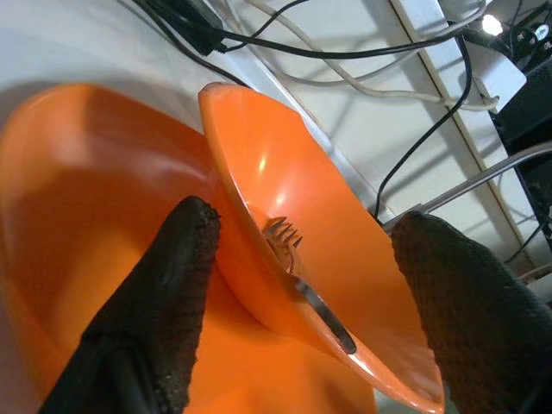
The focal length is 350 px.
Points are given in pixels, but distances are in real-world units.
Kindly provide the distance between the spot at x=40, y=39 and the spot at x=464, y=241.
Around 22.5 cm.

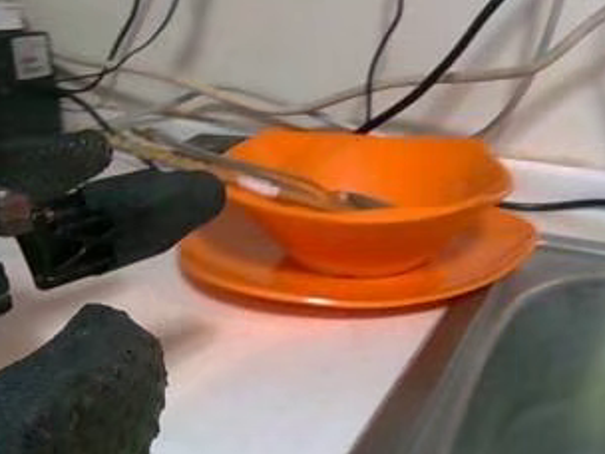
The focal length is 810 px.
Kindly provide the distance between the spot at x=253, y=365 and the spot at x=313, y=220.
Around 8.4 cm.

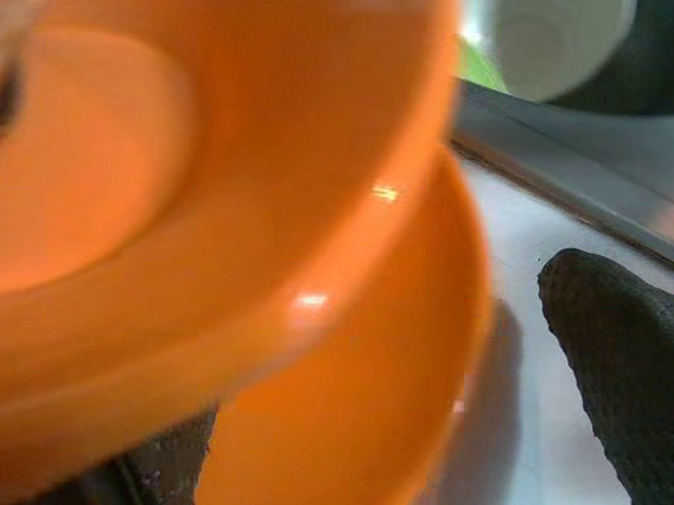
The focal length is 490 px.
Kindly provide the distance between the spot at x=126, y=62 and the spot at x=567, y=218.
Around 12.5 cm.

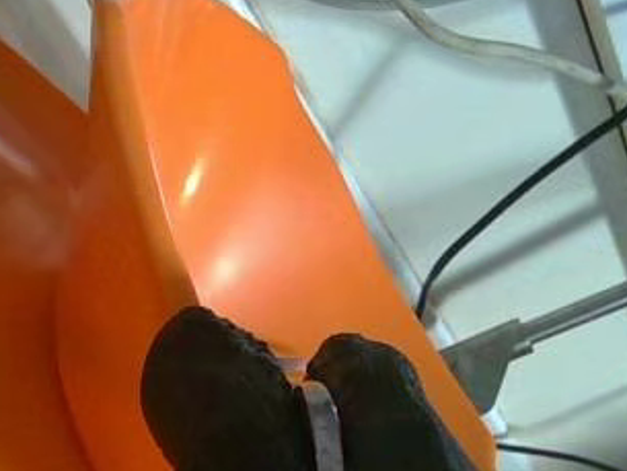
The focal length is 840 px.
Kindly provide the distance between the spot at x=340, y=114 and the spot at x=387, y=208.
Around 8.0 cm.

